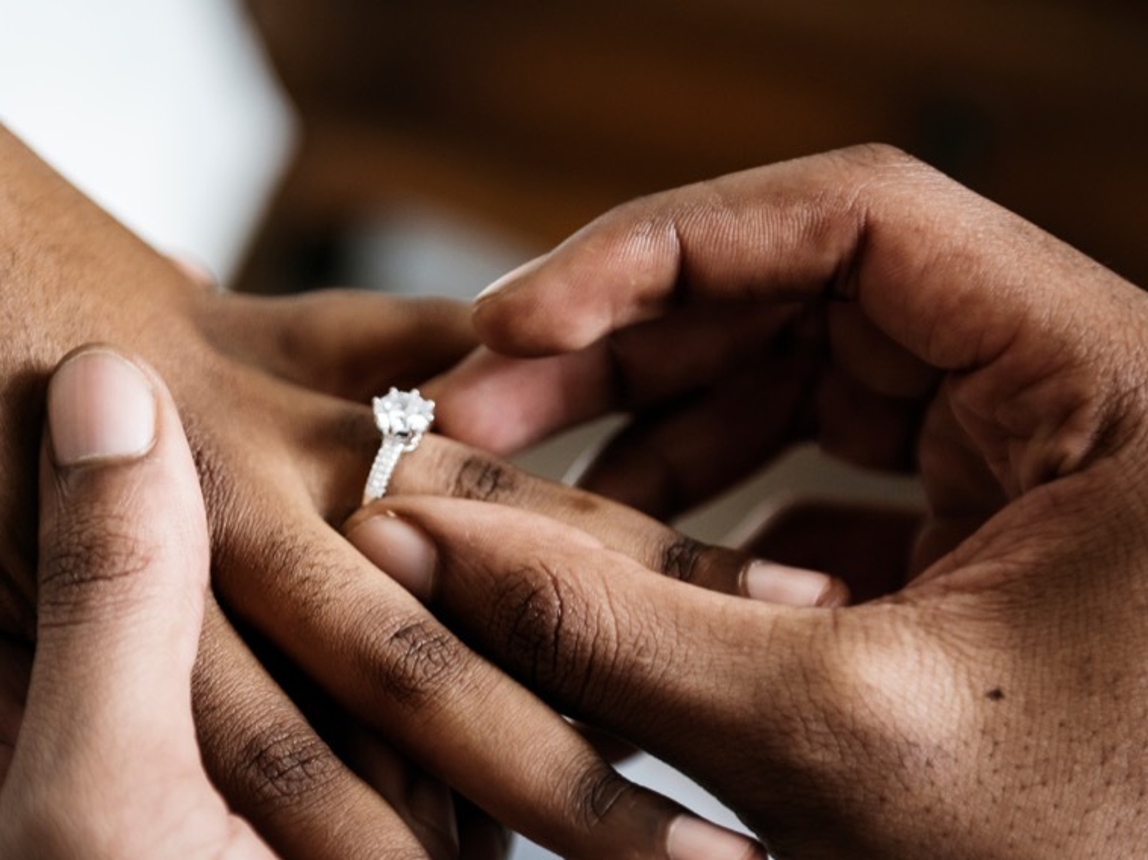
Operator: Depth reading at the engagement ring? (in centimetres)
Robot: 21.5
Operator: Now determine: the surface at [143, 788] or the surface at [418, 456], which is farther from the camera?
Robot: surface at [418, 456]
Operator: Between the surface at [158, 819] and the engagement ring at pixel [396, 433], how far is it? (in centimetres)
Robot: 6.6
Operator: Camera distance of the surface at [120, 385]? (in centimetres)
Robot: 19.2
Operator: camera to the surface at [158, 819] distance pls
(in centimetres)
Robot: 16.8
